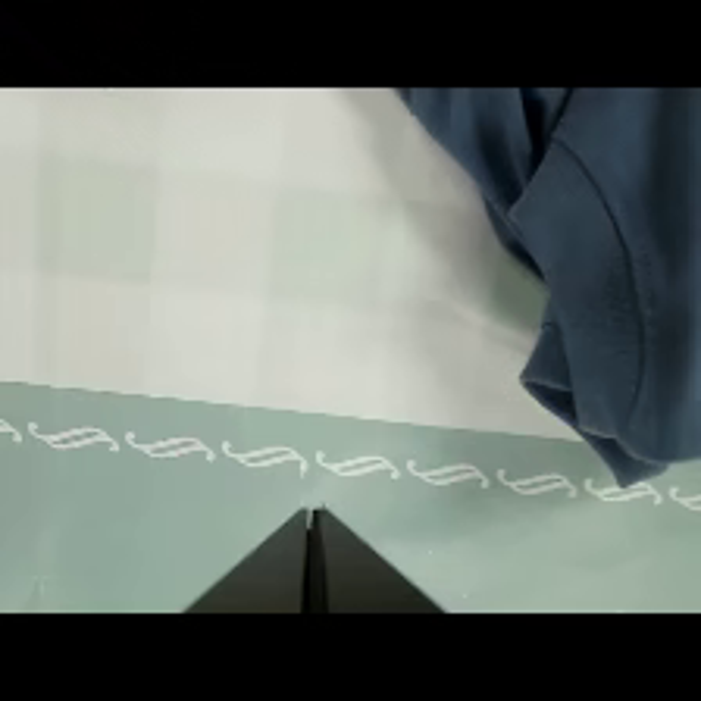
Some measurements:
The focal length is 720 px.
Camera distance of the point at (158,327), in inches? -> Its depth is about 10.3 in.
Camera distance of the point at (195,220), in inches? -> Its depth is about 9.9 in.
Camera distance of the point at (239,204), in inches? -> Its depth is about 9.8 in.
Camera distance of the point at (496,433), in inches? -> Its depth is about 11.1 in.
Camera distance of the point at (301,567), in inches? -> Its depth is about 6.3 in.
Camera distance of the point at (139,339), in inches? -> Its depth is about 10.3 in.
